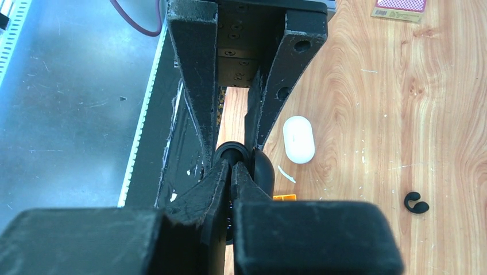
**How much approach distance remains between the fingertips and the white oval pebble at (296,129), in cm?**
14.2 centimeters

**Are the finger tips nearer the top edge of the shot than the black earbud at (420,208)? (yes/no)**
yes

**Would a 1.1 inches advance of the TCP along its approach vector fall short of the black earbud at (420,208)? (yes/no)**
yes

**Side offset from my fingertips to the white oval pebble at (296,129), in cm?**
right 8.2 centimeters

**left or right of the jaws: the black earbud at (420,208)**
right

